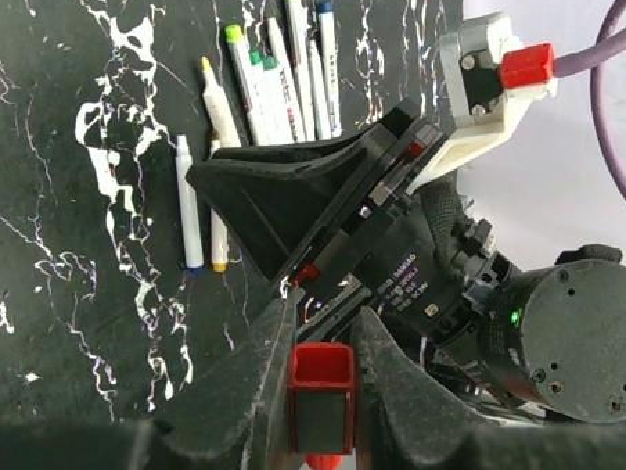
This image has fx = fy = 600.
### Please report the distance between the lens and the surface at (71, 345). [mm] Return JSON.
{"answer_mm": 303}

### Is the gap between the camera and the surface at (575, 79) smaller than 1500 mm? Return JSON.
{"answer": true}

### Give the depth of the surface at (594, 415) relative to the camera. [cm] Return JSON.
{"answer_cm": 20}

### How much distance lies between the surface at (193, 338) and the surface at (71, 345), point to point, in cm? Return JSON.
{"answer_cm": 9}

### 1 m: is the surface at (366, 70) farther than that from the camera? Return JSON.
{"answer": false}

